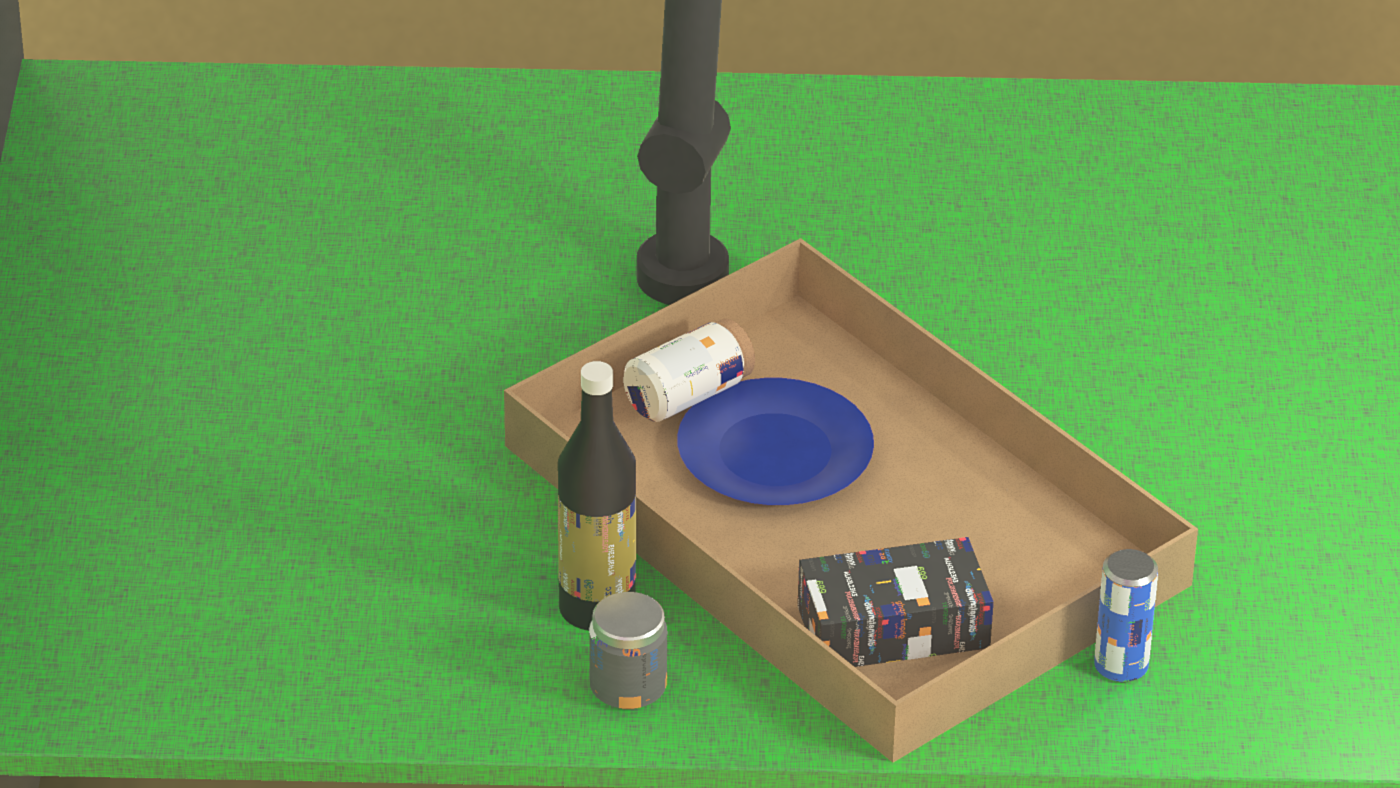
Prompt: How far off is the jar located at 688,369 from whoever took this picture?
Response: 4.84m

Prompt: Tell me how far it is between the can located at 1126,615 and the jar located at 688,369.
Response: 0.57m

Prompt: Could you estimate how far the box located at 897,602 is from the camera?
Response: 4.59m

